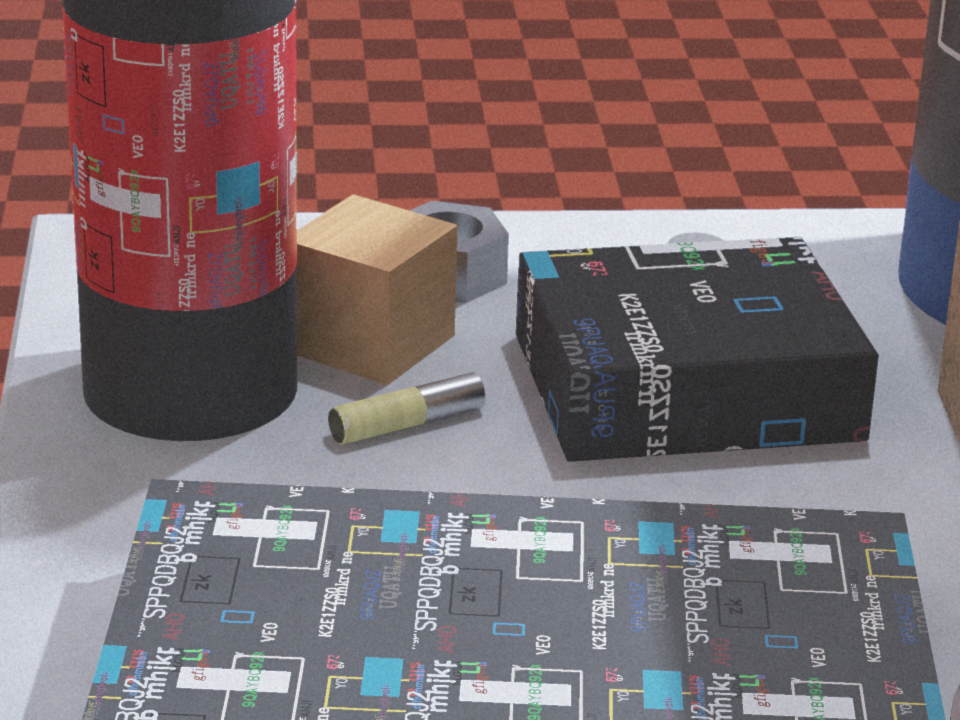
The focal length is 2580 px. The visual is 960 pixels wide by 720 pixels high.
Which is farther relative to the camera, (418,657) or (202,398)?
(202,398)

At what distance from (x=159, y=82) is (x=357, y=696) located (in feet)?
0.579

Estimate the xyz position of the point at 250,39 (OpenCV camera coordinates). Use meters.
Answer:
(-0.058, -0.081, 0.652)

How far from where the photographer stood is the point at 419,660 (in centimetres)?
57.3

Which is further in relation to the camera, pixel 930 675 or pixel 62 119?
pixel 62 119

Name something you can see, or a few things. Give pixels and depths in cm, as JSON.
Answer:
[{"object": "box", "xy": [692, 348], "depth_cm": 69.5}, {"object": "battery", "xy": [406, 408], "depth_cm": 70.3}]

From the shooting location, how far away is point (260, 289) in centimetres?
68.8

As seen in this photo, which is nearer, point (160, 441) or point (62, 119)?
point (160, 441)

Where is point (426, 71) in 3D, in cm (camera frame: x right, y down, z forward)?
(-5.2, -28.0, 250.7)

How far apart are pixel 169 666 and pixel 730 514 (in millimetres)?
147

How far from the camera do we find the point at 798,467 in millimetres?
697

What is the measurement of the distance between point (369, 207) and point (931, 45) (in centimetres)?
17.1

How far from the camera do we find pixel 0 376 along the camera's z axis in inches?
76.92

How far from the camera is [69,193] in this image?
2.241 metres

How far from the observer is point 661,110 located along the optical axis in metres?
2.439

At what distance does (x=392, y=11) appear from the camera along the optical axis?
2.645 m

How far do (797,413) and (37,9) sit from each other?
6.651ft

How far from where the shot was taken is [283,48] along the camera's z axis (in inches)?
26.16
